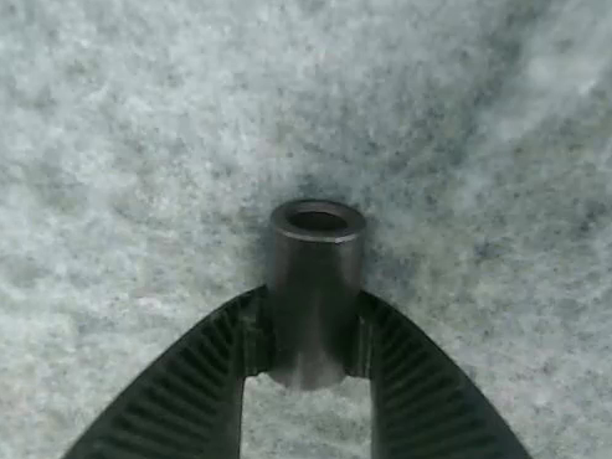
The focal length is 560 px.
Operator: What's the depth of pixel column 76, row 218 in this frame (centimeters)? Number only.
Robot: 11.9
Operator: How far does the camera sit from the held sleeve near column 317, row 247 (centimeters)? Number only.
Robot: 9.9
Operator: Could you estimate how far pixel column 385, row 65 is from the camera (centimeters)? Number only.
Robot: 10.0
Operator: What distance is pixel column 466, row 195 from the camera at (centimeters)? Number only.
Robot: 10.8
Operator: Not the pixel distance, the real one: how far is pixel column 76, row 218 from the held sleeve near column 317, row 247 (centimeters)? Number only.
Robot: 5.3
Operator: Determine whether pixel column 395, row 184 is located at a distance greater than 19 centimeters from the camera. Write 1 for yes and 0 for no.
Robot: 0
